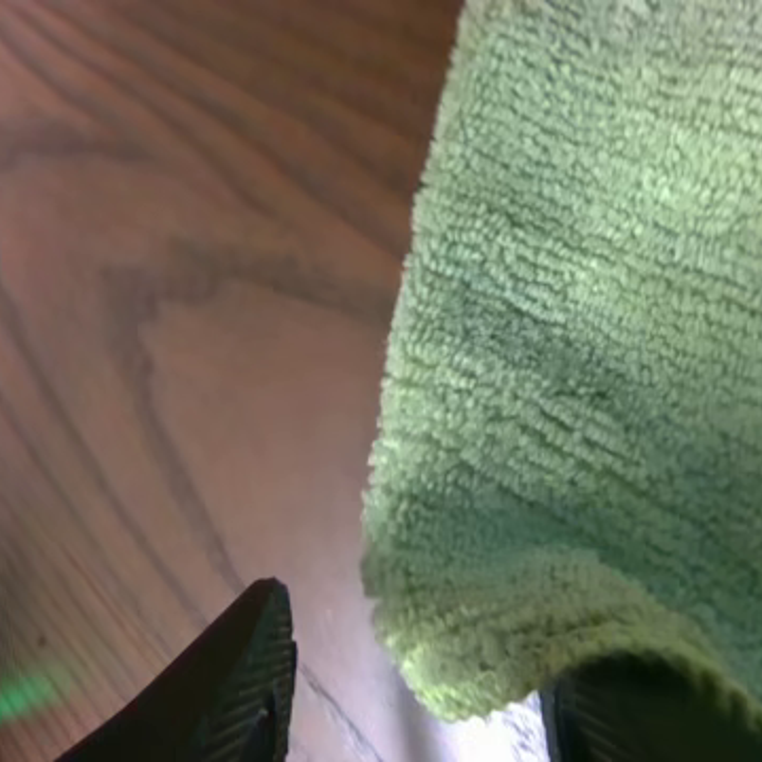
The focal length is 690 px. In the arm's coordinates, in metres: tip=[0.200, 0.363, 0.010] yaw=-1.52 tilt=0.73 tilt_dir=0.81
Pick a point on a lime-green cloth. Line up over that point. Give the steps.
Lime-green cloth: pixel (731, 456)
Going straight down, the gripper lands at: (473, 596)
Offset right in the picture: about 0.040 m
Offset up in the picture: about 0.025 m
Picture right, in the arm's axes = (cos(yaw), sin(yaw)) = (cos(-1.52), sin(-1.52)) = (0.051, -0.999)
Picture up, in the arm's axes = (-sin(yaw), cos(yaw)) = (0.999, 0.051)
Move = offset right * picture right + offset up * picture up = 0.040 * (0.051, -0.999) + 0.025 * (0.999, 0.051) = (0.027, -0.039) m
Target = tip + move = (0.200, 0.363) + (0.027, -0.039) = (0.227, 0.324) m
Distance to move = sqrt(0.027^2 + (-0.039)^2) = 0.047 m
Lined up to begin with (within 0.02 m)? 0.047 >= 0.02, so no
